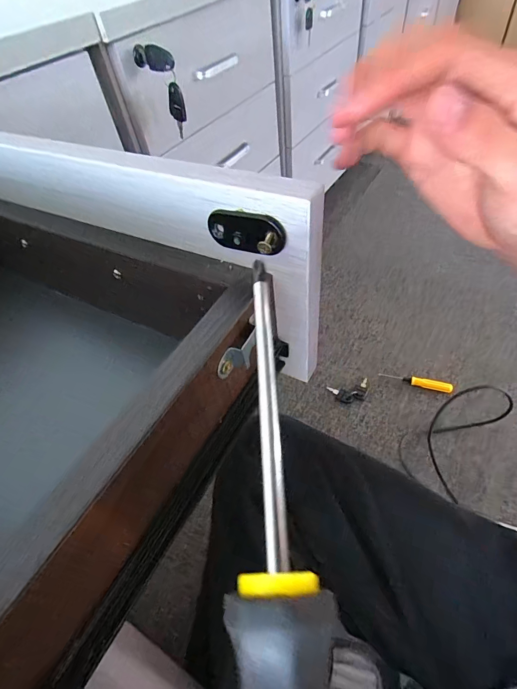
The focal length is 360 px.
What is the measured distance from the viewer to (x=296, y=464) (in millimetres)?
358

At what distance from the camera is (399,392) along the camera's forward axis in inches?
26.22

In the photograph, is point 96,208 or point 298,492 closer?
point 96,208

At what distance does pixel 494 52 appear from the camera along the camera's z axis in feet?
0.486

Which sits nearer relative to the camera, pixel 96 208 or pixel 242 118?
pixel 96 208

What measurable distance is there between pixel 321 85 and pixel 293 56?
131 millimetres

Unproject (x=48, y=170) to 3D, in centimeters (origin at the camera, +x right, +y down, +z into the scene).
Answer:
(-12.8, -10.6, 22.0)

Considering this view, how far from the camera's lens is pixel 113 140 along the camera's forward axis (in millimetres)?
469

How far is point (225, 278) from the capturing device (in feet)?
0.625

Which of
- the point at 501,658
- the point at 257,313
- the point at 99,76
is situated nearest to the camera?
the point at 257,313

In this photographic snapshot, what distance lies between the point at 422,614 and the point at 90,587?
31.0 centimetres

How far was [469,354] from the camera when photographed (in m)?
0.720

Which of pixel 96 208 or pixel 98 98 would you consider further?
pixel 98 98

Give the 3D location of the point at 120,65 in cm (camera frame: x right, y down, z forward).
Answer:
(-16.8, -34.0, 44.0)

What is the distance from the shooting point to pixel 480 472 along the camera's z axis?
0.565m

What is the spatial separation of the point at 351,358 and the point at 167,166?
0.600 m

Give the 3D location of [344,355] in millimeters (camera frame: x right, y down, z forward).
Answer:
(174, 23, 728)

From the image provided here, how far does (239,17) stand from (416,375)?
2.245ft

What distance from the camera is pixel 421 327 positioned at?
30.63 inches

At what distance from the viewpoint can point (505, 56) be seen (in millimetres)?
150

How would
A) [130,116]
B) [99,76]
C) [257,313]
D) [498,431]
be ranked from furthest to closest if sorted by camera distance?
[498,431] → [130,116] → [99,76] → [257,313]

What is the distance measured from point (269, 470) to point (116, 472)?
0.060m

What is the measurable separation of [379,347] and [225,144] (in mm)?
511
